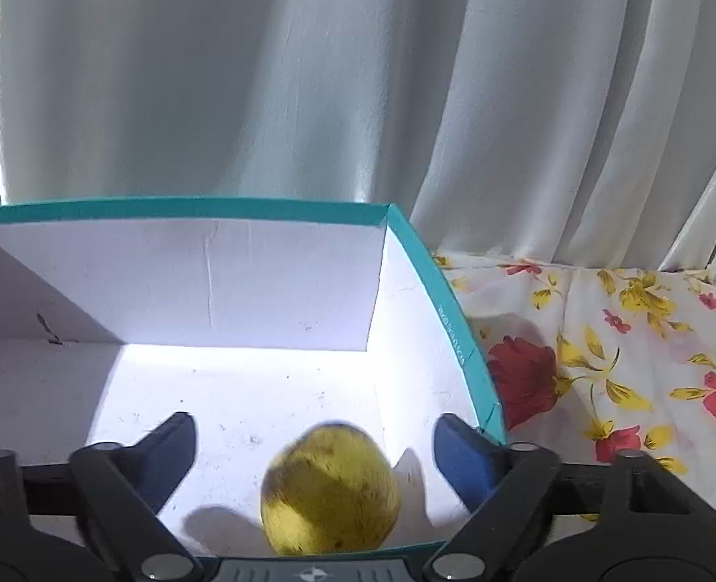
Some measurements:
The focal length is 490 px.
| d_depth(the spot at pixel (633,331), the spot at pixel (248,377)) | 81 millimetres |
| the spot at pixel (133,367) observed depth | 289 millimetres |
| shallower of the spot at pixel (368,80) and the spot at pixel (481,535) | the spot at pixel (481,535) |
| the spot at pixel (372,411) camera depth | 285 millimetres |
